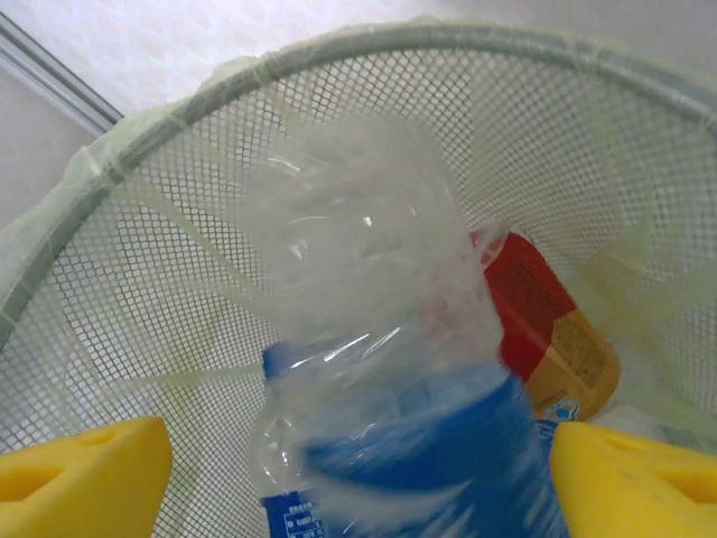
The blue label at [292, 516] is positioned to the gripper's left.
The up/down move of the end effector in its own frame that lines it up with the blue label at [292, 516] is 104 mm down.
